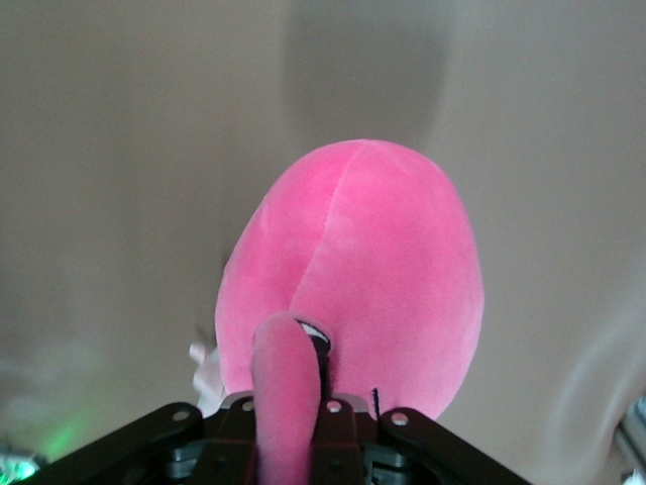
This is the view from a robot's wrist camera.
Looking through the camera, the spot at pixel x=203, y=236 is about fifty-two centimetres away.
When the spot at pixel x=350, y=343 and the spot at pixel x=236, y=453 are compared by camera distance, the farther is the spot at pixel x=350, y=343.
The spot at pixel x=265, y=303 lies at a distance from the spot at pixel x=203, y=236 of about thirty-nine centimetres.
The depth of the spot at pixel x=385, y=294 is seventeen centimetres.
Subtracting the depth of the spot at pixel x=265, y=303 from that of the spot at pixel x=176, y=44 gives twenty-six centimetres.
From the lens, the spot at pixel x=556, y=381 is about fifty-two centimetres away.
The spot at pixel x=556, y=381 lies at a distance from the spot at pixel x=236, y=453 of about fifty-six centimetres.
